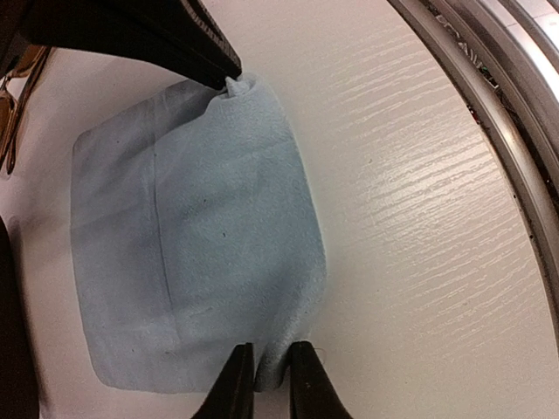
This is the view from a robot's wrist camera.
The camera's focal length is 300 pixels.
1. The spot at (111, 335) and the spot at (423, 270): which one is nearer to the camera?
the spot at (423, 270)
2. Measured from the camera, is the spot at (47, 99) farther than the spot at (153, 202)? (yes/no)
yes
3. How much distance separates the camera from the spot at (375, 21) (cm)?
roughly 10.7 centimetres
4. i need the depth for the spot at (504, 353)
Give it in cm.
roughly 7.4 centimetres
